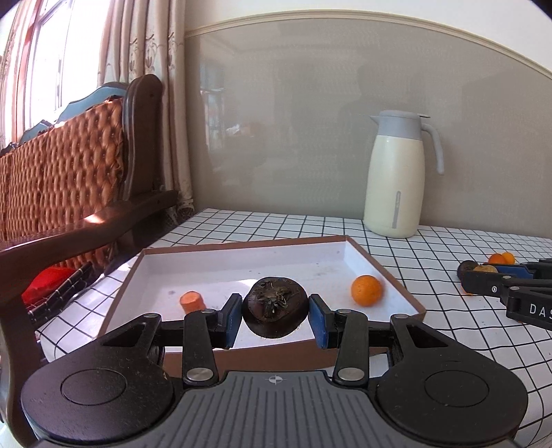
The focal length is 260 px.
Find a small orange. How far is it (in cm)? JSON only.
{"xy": [497, 257], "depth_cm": 35.4}
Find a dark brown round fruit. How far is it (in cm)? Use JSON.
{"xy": [275, 307], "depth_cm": 13.1}
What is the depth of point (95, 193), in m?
0.551
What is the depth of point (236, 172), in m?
0.698
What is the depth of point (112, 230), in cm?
43.9
